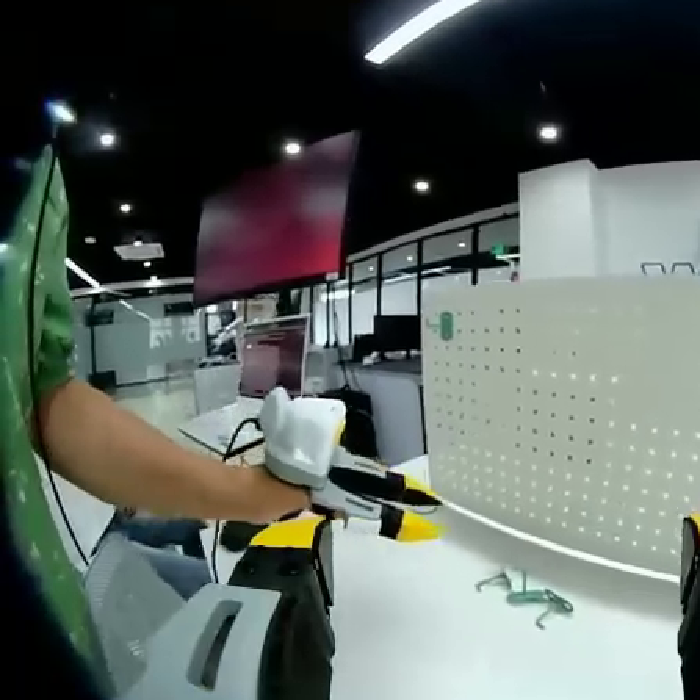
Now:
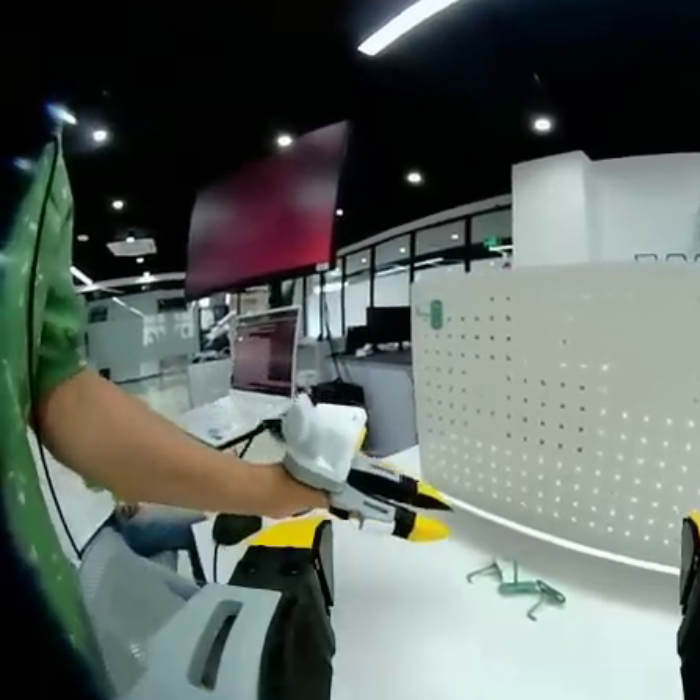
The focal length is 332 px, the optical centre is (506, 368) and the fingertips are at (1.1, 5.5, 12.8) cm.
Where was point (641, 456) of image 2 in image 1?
[649, 467]
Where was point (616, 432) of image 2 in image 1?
[624, 444]
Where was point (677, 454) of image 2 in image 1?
[684, 465]
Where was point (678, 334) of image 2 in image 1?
[686, 346]
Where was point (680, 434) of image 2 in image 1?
[687, 445]
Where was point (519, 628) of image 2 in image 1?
[526, 636]
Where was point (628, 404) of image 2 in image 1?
[636, 416]
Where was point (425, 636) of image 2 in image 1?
[432, 644]
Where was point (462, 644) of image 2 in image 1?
[471, 652]
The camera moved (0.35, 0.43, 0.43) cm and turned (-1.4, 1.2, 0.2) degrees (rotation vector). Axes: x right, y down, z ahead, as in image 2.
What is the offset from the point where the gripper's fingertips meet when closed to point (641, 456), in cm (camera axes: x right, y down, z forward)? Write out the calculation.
Match in image 1: (649, 467)
Lens distortion: too large to triangulate
Depth: about 34.1 cm
Right of the camera: about 15.1 cm
Down from the camera: about 9.8 cm
From the fingertips = (right, down, depth) - fingertips = (15.1, 9.8, 34.1) - (1.1, 5.5, 12.8) = (14.0, 4.3, 21.3) cm
Is that point where the fingertips would close? no
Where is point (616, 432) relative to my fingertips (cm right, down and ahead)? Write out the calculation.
Match in image 1: (624, 444)
Lens distortion: small
Without the rotation = (624, 444) rotated by (1.4, -1.2, -0.2) degrees = (616, 435)
Shift in y = 435 - 432 = 3 px, too small to triangulate
Depth: about 35.6 cm
Right of the camera: about 12.4 cm
Down from the camera: about 7.3 cm
From the fingertips = (right, down, depth) - fingertips = (12.4, 7.3, 35.6) - (1.1, 5.5, 12.8) = (11.3, 1.8, 22.8) cm
Is that point where the fingertips would close? no
